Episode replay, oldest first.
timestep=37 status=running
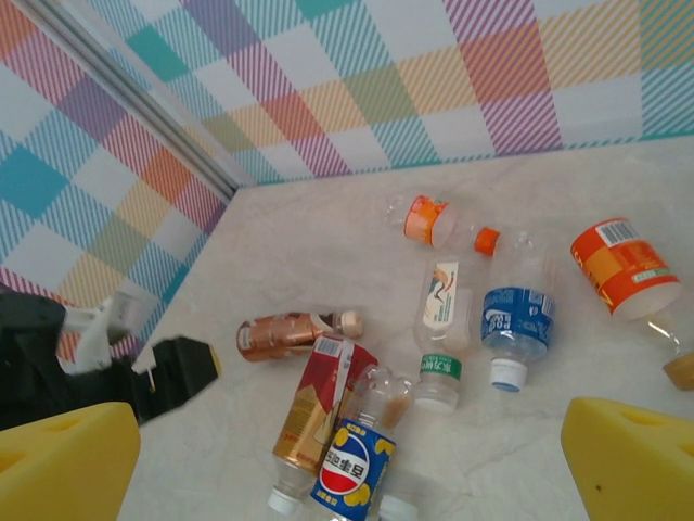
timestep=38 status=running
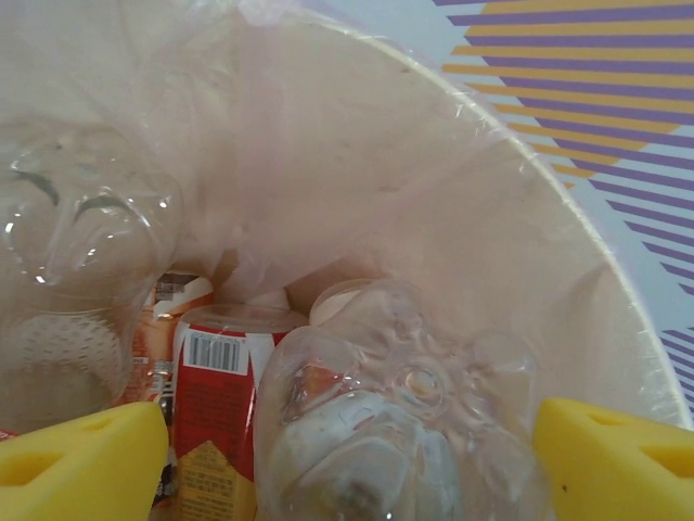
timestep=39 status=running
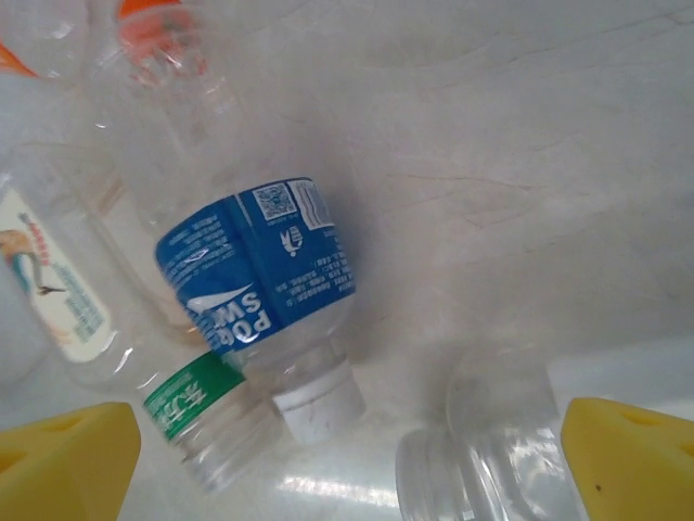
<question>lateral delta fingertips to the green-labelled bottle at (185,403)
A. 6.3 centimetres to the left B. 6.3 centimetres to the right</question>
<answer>A. 6.3 centimetres to the left</answer>
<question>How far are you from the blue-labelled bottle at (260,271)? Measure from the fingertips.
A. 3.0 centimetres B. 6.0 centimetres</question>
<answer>B. 6.0 centimetres</answer>
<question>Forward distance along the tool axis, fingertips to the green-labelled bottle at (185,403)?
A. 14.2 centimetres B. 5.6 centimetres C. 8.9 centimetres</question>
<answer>B. 5.6 centimetres</answer>
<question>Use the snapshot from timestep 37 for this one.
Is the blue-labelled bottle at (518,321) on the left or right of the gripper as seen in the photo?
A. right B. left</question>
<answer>A. right</answer>
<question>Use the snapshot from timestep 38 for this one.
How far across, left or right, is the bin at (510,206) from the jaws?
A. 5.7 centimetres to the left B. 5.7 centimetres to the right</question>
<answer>B. 5.7 centimetres to the right</answer>
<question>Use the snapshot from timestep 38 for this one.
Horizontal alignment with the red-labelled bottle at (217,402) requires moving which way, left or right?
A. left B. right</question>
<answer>A. left</answer>
